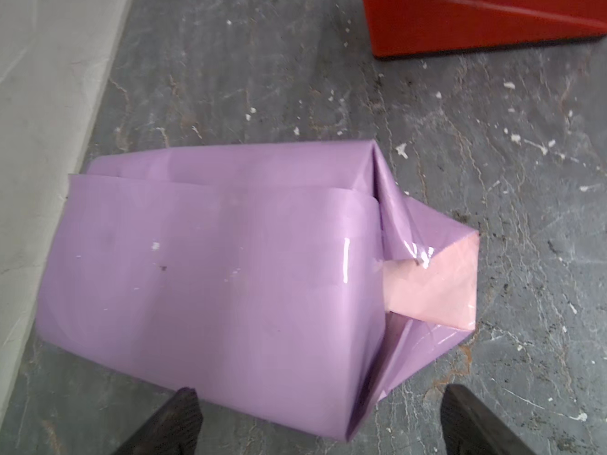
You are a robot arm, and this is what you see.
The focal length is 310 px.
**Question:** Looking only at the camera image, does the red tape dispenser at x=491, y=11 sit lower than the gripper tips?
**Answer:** No.

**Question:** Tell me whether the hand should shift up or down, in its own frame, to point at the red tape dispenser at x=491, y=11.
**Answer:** Up.

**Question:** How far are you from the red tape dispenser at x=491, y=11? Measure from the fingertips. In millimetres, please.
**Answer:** 231 millimetres.

